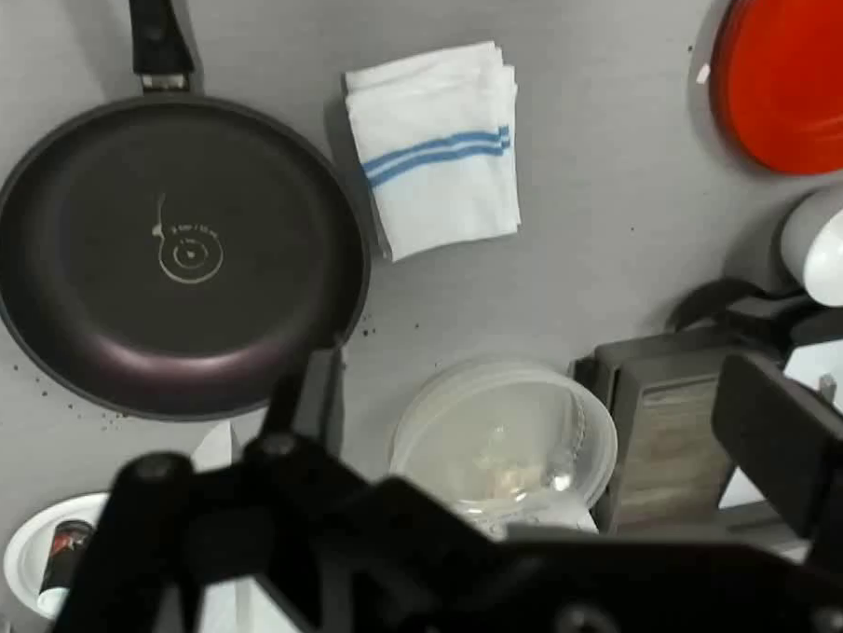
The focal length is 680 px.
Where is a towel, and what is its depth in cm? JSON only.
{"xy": [428, 100], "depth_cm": 58.3}
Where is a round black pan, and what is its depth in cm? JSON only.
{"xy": [180, 252], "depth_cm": 60.3}
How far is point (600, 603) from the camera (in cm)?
7.6
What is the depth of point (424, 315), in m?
0.702
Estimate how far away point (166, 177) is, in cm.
57.2
